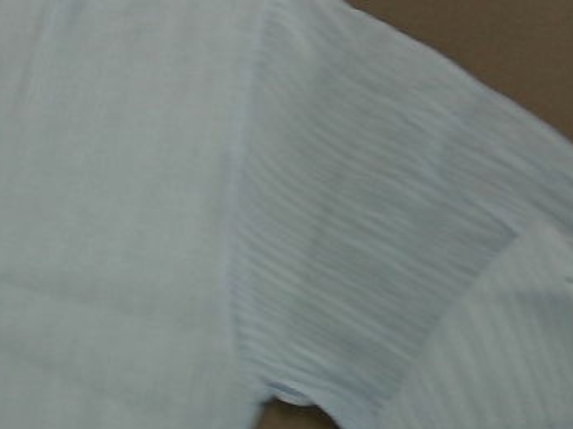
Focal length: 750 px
Question: Tell me by how much the point at x=23, y=56 is farther from the camera than the point at x=278, y=266. A rough figure will do. Reply in plain English.
Answer: Estimated 6 cm.

Question: What is the distance between the point at x=0, y=216 and the point at x=106, y=36, measured point to point? A rough figure will do. Reply in plain English.
Answer: Around 11 cm.

Question: which is nearer, the point at x=141, y=410 or the point at x=106, y=36
Reply in plain English.
Answer: The point at x=141, y=410 is nearer the lens.

